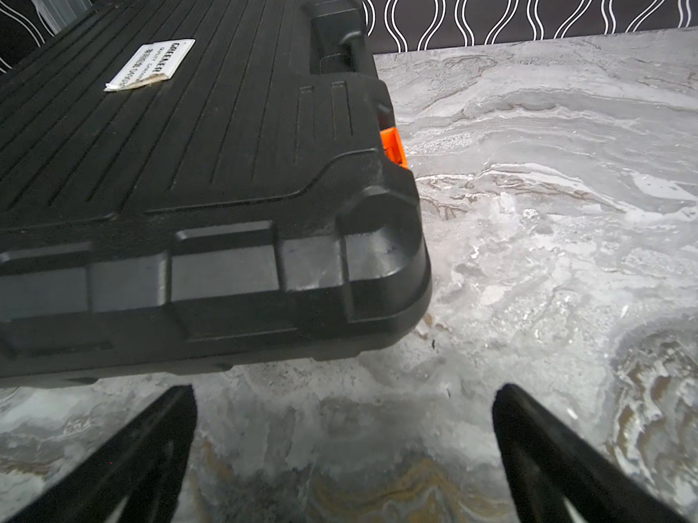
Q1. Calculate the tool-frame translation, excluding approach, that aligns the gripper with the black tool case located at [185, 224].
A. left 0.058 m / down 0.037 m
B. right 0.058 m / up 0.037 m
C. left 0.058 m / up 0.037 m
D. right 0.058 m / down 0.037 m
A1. C

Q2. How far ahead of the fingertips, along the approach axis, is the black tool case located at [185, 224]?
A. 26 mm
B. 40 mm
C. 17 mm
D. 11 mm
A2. B

